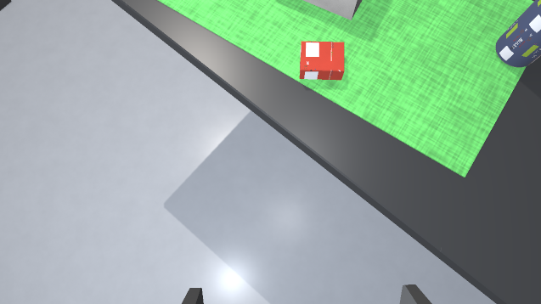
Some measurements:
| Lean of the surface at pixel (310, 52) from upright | 90° |
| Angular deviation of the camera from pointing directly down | 19° |
